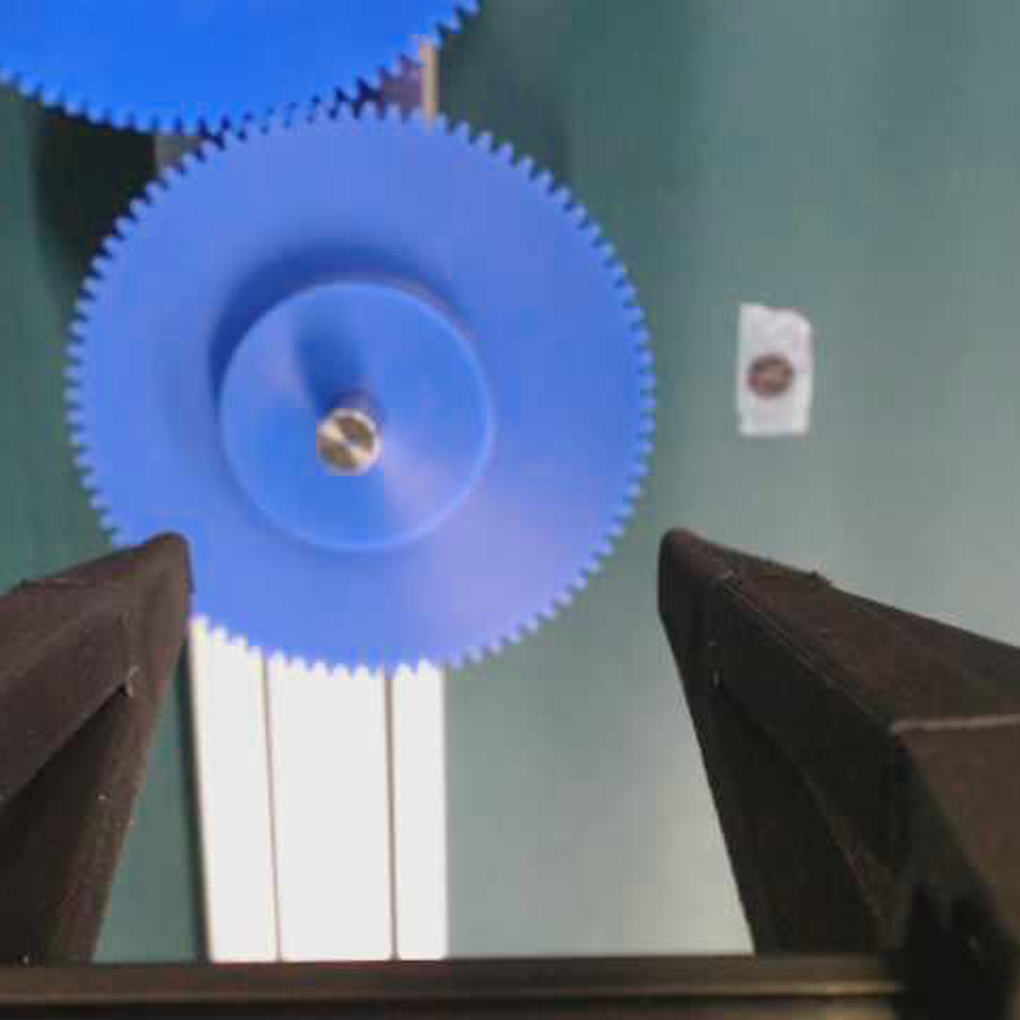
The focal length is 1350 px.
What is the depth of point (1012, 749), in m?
0.09
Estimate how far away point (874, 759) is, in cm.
10.0
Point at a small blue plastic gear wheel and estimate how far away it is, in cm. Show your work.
Pixel: (375, 270)
Edge pixels: (68, 377), (650, 402)
Span in the image = √((650 − 68)² + (402 − 377)²) = 583 px
Actual span ≈ 12.4 cm
Depth = focal length × actual span ÷ span in the image = 1350 × 12.4 ÷ 583 = 28.7 cm
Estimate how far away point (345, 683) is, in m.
0.34
